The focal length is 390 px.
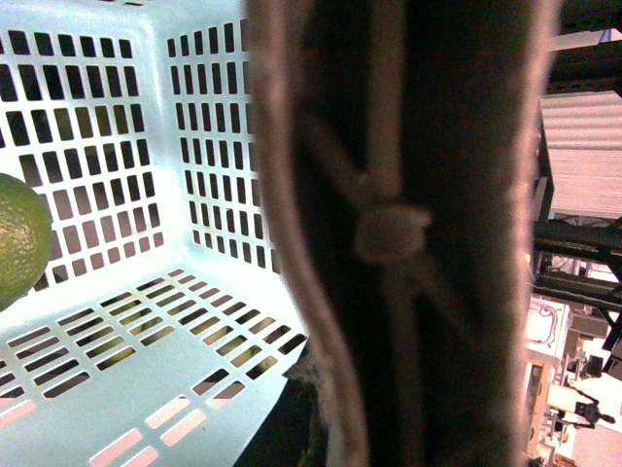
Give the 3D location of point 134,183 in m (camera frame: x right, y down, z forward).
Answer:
(-0.140, -0.044, 0.308)

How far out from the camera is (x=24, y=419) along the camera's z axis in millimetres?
203

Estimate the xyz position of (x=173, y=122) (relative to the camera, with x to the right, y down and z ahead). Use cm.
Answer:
(-10.7, -9.1, 30.2)

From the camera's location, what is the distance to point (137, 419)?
0.204m

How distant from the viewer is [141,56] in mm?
280

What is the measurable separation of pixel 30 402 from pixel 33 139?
0.156 m

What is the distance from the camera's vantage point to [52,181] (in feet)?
0.881

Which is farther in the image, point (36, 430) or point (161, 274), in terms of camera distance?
point (161, 274)

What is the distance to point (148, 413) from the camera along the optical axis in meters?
0.208

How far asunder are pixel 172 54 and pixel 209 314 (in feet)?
0.628

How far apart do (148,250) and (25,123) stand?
127 millimetres

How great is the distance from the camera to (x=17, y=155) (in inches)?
9.43

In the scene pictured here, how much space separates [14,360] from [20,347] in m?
0.010

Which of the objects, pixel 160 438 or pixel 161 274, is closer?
pixel 160 438

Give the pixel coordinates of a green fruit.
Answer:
[19,238]

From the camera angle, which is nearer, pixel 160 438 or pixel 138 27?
pixel 160 438

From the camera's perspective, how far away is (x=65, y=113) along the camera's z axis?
256mm

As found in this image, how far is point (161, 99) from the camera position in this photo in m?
0.297
